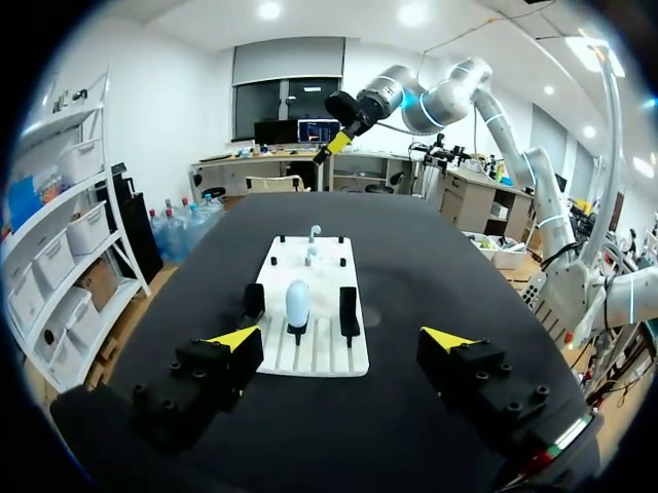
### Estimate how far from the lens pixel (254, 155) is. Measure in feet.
7.0 feet

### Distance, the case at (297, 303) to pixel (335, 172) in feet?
8.8 feet

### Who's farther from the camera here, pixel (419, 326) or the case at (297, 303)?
pixel (419, 326)

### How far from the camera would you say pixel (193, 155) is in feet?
6.9 feet

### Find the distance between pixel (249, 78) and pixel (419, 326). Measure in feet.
11.5 feet

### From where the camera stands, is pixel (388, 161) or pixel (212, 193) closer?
pixel (212, 193)

